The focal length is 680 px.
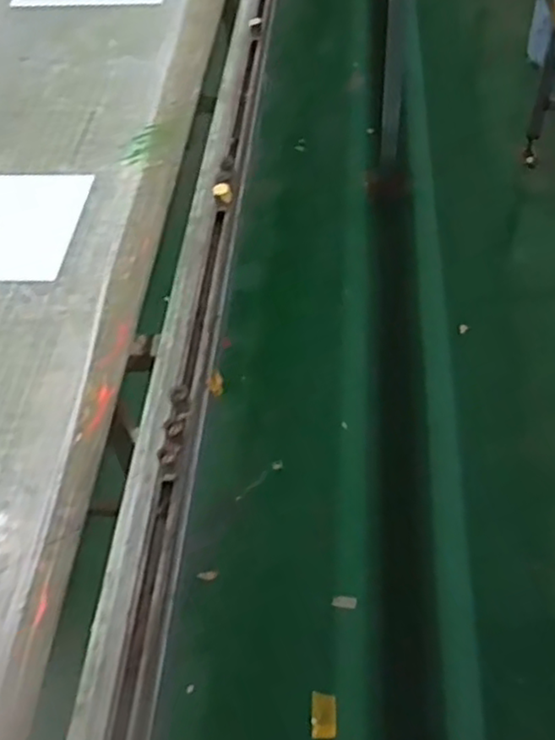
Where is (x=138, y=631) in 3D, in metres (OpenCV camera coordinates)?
(-0.138, 0.259, 0.674)

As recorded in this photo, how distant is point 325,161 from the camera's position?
7.480 feet

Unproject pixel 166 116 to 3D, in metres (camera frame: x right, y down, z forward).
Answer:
(-0.200, -0.461, 1.251)

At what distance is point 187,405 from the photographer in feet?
2.69

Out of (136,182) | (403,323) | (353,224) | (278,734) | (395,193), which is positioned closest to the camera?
(136,182)

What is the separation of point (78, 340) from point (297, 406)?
3.040 ft

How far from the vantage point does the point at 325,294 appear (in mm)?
2007

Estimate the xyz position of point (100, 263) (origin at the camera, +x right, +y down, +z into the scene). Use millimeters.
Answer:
(-263, -158, 1032)

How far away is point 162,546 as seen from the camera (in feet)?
2.38

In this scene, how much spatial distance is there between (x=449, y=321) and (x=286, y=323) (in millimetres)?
473

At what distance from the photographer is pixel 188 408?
81.7cm

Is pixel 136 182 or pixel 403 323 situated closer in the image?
pixel 136 182

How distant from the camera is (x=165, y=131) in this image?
122.4cm

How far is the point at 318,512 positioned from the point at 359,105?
158.7 centimetres

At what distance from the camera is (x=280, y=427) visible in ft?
5.88

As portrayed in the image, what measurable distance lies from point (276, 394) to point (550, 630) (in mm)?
905

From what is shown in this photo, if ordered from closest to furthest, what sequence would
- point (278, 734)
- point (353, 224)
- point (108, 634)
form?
point (108, 634) < point (278, 734) < point (353, 224)

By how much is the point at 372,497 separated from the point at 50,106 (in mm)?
1066

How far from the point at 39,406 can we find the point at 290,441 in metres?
0.95

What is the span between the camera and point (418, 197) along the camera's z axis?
228.4cm

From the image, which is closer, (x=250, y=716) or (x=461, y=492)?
(x=250, y=716)

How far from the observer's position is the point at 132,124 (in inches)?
49.49

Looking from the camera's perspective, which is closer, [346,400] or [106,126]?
[106,126]
